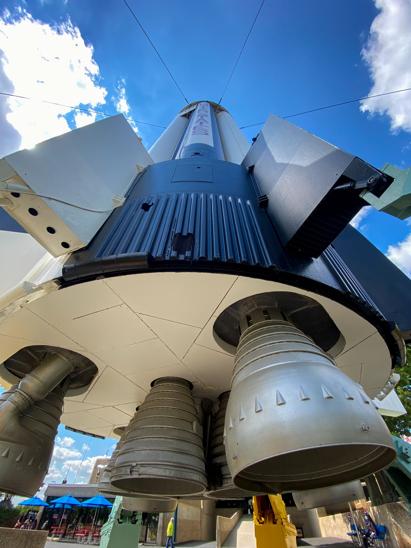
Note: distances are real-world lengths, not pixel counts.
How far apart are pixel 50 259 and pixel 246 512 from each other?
24946mm

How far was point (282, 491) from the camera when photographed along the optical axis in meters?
3.29

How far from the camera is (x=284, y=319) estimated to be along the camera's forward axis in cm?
454

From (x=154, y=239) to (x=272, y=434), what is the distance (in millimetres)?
3020

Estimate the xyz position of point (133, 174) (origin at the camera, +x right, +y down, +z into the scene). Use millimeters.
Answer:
(-1908, -2653, 7070)

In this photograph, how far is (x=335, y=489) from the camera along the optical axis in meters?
4.96

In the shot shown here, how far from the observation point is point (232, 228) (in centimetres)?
445

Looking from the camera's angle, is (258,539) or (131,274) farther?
(258,539)

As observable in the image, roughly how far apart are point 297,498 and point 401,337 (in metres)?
3.95

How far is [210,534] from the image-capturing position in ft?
63.0

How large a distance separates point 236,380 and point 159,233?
8.10 feet

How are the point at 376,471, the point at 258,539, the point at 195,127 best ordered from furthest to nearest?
the point at 195,127 → the point at 258,539 → the point at 376,471

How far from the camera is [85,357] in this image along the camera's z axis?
5523 millimetres

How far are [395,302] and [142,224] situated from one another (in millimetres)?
5802

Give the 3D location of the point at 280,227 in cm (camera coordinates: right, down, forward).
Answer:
(138, -85, 486)

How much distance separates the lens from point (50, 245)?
441 centimetres

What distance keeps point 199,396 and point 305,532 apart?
20.4 meters

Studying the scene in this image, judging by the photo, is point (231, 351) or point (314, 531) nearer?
point (231, 351)

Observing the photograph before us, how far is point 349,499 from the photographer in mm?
4844

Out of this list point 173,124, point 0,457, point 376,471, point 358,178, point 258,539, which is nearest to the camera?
point 376,471

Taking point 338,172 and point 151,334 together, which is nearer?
point 338,172

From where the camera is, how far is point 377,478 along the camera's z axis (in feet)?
30.0

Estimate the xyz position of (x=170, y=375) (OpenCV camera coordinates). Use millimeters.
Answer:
(-745, 2166, 5664)
